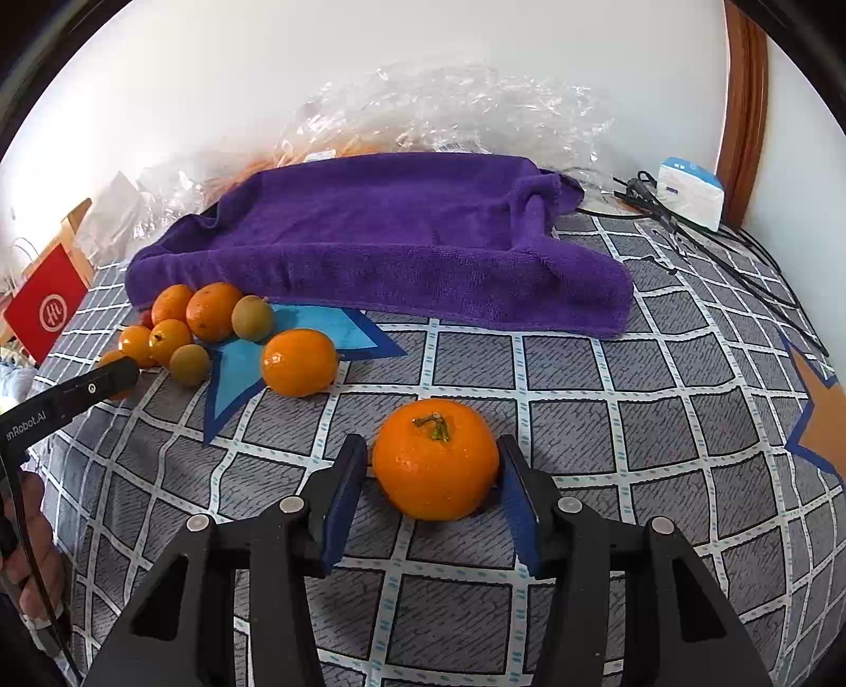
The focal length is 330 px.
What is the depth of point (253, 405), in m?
0.14
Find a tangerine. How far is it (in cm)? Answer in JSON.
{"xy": [210, 308], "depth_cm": 16.2}
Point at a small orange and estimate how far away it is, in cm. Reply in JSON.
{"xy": [301, 359], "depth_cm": 13.2}
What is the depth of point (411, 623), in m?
0.08
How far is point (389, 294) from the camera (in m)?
0.17
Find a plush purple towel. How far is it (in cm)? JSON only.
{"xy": [436, 234], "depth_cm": 22.1}
